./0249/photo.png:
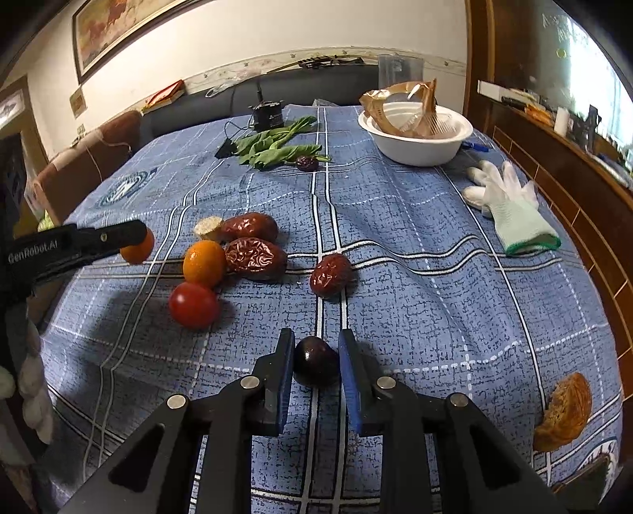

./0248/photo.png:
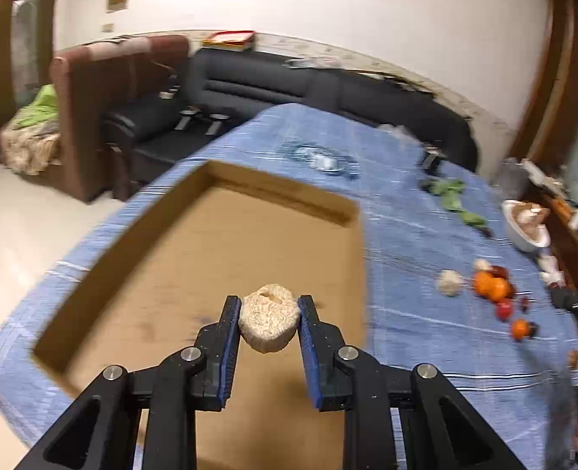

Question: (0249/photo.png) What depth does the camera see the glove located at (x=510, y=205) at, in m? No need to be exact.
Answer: 0.17 metres

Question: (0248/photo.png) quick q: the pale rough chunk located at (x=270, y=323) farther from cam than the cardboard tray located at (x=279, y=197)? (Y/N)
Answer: N

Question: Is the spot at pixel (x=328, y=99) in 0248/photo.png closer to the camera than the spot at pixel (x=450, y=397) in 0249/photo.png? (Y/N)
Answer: N

